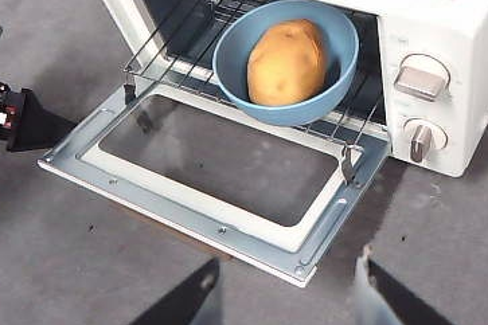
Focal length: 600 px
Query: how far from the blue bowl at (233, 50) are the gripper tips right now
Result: ~40.1 cm
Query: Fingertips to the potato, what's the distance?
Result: ~35.9 cm
